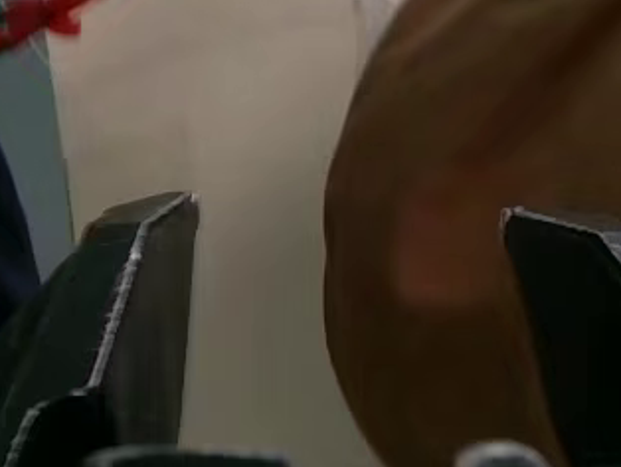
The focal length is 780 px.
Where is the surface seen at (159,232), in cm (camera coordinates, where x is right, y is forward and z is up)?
(-1.6, 8.4, 0.0)

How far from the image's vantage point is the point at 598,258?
3.19 inches

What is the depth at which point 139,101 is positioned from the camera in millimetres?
295

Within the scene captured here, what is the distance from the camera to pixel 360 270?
0.657 feet

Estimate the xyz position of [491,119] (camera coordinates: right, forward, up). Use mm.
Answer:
(46, 199, 29)

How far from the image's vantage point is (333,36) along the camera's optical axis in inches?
11.12

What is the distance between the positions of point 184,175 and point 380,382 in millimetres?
112

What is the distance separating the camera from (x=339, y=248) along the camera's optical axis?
20.8 cm

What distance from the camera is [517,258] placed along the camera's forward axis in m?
0.108

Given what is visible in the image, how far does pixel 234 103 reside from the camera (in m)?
0.280

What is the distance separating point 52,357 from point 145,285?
13 millimetres

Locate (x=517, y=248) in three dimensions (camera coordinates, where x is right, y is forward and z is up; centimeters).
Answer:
(2.8, 10.7, -0.2)

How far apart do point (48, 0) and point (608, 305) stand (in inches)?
10.82

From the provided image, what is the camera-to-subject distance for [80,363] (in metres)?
0.066

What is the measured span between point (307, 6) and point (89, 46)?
9.4 cm

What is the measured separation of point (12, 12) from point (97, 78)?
1.59 inches

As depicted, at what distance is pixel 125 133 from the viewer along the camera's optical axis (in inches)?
11.33
